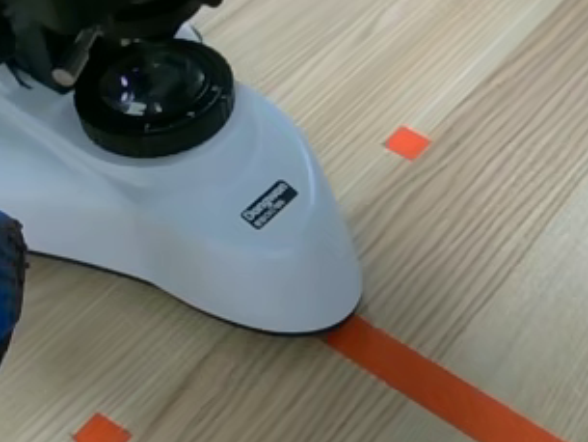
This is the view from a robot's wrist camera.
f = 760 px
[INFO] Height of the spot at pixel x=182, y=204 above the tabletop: 63 mm.
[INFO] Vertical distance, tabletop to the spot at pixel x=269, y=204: 56 mm.
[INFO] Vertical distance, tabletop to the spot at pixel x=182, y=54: 87 mm.
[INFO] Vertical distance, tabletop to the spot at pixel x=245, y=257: 50 mm.
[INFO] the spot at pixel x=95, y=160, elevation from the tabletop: 72 mm.
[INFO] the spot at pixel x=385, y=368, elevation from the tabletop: 0 mm.
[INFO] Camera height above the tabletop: 274 mm.
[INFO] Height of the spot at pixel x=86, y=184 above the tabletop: 61 mm.
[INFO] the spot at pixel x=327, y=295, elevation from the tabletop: 26 mm.
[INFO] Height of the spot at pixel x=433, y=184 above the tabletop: 0 mm.
